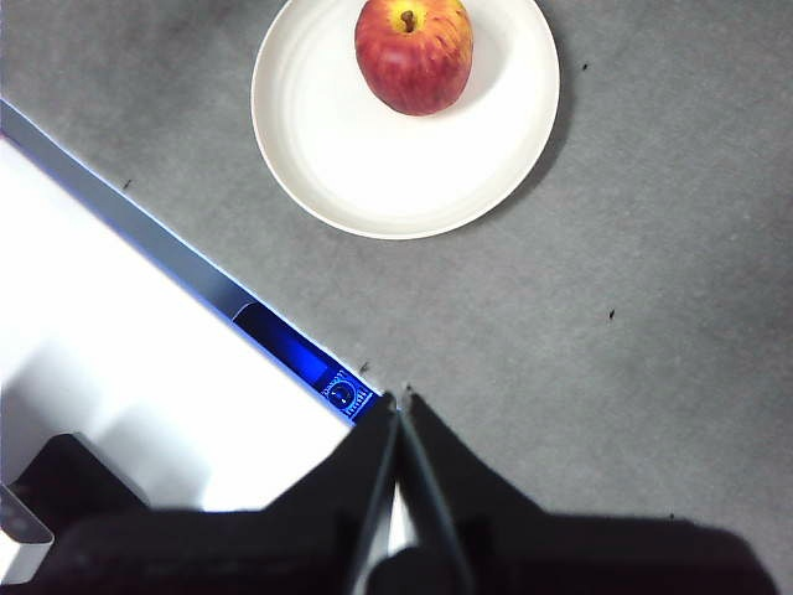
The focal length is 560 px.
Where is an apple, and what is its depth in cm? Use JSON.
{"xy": [414, 44], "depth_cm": 31.7}
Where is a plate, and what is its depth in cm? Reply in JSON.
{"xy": [378, 172], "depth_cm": 38.0}
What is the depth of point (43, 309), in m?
0.395
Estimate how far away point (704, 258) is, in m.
0.349
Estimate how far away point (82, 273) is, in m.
0.396
